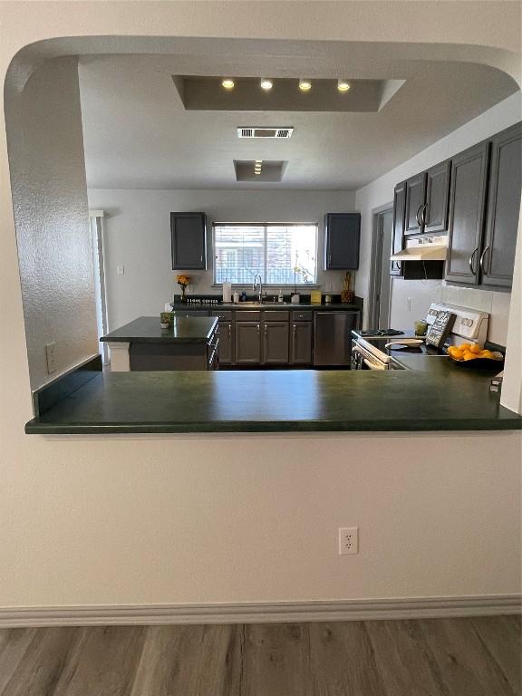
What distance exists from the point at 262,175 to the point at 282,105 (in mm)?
2781

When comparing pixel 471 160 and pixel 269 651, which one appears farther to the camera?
pixel 471 160

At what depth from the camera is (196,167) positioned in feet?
15.1

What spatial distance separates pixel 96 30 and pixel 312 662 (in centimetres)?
225

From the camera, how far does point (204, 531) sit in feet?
5.57

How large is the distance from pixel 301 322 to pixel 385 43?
14.9 feet

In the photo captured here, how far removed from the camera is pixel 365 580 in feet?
5.74

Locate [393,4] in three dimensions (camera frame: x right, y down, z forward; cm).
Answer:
(43, -110, 141)

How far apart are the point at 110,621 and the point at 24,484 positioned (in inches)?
25.1

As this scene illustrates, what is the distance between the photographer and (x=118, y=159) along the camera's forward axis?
4234mm

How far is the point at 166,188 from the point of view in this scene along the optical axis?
6.05 meters

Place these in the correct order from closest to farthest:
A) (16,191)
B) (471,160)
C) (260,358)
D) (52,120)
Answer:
(16,191) < (52,120) < (471,160) < (260,358)

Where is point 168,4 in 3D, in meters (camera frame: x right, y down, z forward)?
(-0.29, -1.08, 1.38)

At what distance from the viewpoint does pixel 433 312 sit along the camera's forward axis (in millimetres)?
3385

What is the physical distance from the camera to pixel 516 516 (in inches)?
67.9

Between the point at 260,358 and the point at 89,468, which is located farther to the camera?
the point at 260,358

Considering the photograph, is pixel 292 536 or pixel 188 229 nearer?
pixel 292 536

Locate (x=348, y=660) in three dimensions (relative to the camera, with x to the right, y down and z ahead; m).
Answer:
(0.31, 1.12, 1.58)

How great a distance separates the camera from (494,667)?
1551 millimetres

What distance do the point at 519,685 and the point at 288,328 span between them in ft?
15.4

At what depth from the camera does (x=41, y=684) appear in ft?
4.87

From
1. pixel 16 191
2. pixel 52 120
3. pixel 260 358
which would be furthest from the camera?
pixel 260 358

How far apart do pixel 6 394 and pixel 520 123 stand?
2.38 m
